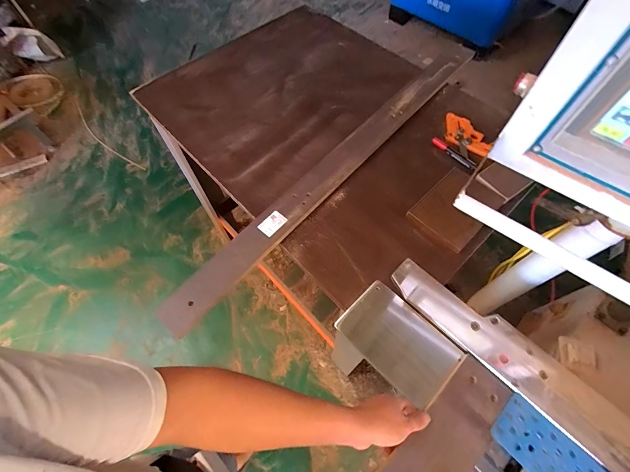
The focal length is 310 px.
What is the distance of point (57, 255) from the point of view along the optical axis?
1.611m

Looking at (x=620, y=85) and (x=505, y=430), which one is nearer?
(x=620, y=85)

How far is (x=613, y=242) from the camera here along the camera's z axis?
0.494 metres

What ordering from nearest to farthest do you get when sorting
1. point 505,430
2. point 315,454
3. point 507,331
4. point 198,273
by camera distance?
point 505,430 < point 507,331 < point 198,273 < point 315,454

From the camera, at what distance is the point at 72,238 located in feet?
5.715

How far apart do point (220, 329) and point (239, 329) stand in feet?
0.316

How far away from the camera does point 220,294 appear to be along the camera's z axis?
645mm

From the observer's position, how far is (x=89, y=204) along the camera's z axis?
1.771 meters

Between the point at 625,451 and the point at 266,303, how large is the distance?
125.1 centimetres

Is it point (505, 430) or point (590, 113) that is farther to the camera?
point (505, 430)

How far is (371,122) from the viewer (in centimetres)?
85.3

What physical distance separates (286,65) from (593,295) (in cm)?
120.7

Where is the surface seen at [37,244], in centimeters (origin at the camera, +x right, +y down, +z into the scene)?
(-155.5, 4.7, 176.1)

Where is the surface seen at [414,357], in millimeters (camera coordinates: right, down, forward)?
(178, 219, 564)

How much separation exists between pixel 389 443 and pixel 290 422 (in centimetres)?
16.3

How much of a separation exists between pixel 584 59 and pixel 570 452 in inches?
20.32

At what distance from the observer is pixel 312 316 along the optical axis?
51.06 inches

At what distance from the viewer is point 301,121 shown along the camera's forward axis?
0.890 metres

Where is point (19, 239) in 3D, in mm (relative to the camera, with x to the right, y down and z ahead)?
(-1703, 19, 1809)

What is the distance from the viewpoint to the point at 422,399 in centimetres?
52.8

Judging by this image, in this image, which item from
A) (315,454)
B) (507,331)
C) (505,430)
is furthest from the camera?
(315,454)

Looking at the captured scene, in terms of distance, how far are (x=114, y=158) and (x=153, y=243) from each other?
71.2cm

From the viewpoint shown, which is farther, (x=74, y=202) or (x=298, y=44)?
(x=74, y=202)
